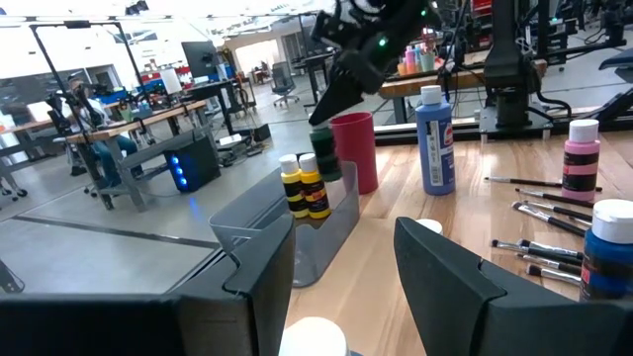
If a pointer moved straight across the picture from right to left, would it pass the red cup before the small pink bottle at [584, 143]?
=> No
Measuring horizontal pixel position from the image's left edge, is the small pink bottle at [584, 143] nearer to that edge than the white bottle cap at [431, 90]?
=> No
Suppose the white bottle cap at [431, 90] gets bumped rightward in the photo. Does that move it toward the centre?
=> No
